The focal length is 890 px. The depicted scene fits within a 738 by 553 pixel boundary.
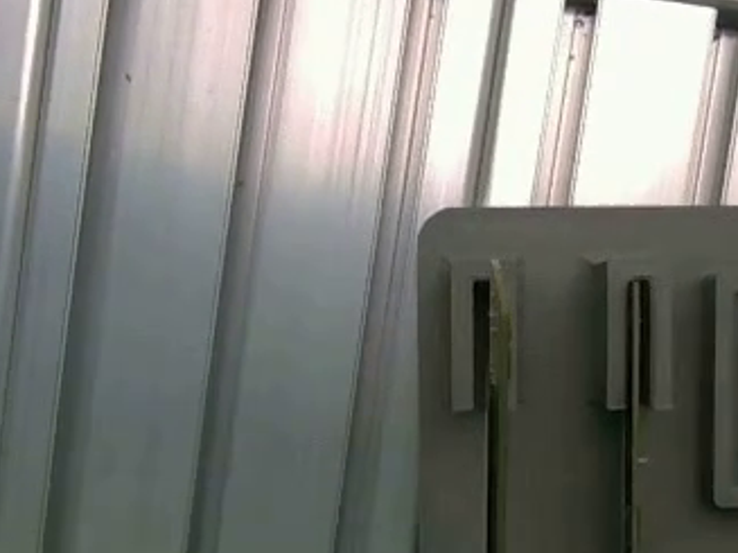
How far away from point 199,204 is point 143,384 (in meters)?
0.051

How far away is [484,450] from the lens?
0.224 metres

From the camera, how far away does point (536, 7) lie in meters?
0.238

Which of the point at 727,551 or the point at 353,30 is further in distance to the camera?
the point at 353,30

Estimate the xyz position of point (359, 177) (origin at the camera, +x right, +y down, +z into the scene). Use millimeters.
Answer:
(-2, -26, 241)

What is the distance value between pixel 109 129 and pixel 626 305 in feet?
0.476

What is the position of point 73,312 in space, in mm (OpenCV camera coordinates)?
(-79, 10, 248)

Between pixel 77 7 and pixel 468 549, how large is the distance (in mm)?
177

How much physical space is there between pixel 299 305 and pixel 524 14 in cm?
9.8

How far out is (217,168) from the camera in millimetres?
245

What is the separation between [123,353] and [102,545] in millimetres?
53

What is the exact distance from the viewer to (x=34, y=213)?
0.822ft

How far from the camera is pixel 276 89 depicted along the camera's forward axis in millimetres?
246

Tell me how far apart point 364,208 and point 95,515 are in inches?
4.38

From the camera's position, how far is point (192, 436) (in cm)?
24.3

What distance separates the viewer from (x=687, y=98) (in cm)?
23.2

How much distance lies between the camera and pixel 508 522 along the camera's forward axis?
0.732 feet

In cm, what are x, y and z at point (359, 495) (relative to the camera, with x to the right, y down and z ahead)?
(-0.2, 5.9, 23.8)

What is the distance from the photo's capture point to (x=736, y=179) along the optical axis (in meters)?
0.230
